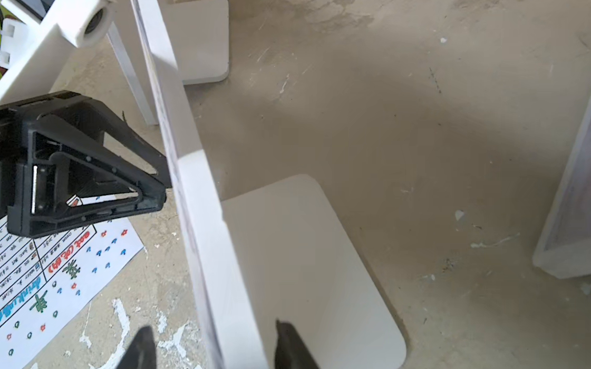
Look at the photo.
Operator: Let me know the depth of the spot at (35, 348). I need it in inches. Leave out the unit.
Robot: 12.3
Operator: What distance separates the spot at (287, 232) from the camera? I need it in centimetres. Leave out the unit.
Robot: 31.5
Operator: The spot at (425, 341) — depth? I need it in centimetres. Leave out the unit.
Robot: 26.7
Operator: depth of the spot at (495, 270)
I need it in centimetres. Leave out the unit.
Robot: 27.8
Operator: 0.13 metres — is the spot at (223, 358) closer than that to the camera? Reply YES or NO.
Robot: YES
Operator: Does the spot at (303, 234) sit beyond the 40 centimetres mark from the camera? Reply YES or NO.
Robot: NO
